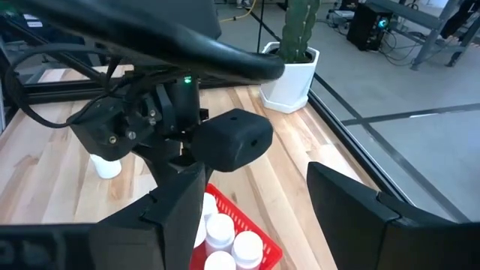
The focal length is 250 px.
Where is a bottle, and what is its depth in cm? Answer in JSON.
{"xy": [247, 250], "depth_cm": 29.3}
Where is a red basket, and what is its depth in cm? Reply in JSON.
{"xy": [227, 208], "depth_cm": 35.7}
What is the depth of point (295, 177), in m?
0.475
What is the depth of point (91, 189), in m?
0.427
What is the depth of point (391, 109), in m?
2.209
